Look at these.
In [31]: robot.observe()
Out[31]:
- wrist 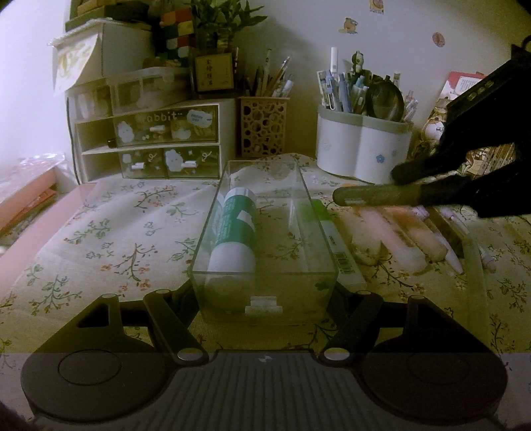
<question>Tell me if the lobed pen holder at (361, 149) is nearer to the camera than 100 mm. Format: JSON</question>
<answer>{"estimate": false}</answer>
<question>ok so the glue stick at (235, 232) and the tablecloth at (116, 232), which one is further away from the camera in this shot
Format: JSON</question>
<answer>{"estimate": "tablecloth"}</answer>
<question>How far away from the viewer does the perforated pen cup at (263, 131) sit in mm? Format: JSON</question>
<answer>{"estimate_mm": 362}</answer>
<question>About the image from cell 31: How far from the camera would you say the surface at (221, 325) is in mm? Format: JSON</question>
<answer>{"estimate_mm": 136}</answer>
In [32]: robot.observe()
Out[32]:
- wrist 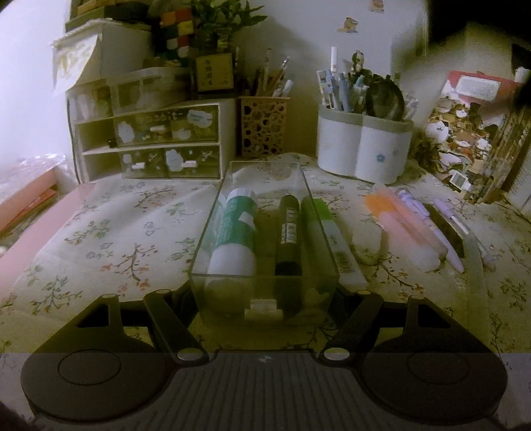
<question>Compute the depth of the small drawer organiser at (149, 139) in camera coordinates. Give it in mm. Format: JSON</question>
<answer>{"estimate_mm": 273}</answer>
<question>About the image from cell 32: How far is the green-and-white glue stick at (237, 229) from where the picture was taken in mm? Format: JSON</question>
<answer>{"estimate_mm": 161}</answer>
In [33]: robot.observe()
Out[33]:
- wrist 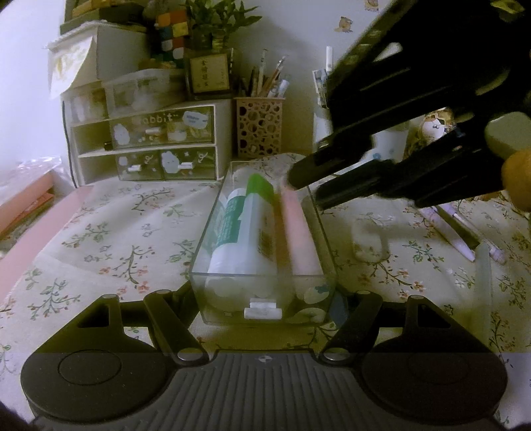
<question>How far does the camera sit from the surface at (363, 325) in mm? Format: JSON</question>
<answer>{"estimate_mm": 73}</answer>
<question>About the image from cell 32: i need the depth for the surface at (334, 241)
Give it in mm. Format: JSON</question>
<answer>{"estimate_mm": 184}</answer>
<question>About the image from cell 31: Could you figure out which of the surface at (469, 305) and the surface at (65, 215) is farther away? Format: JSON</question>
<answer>{"estimate": "surface at (65, 215)"}</answer>
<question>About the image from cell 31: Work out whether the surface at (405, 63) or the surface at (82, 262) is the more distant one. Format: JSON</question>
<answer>{"estimate": "surface at (405, 63)"}</answer>
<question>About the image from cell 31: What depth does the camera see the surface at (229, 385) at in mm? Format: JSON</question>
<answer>{"estimate_mm": 48}</answer>
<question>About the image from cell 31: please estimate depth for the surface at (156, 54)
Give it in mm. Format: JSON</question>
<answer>{"estimate_mm": 284}</answer>
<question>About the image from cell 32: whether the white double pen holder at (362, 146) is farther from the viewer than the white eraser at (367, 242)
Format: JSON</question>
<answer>{"estimate": true}</answer>
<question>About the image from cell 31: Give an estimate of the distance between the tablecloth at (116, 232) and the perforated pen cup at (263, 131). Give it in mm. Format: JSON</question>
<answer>{"estimate_mm": 257}</answer>
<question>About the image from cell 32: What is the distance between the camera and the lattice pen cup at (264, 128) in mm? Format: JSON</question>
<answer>{"estimate_mm": 357}</answer>
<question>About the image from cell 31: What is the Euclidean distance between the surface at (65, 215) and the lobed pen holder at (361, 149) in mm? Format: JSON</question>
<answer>{"estimate_mm": 378}</answer>
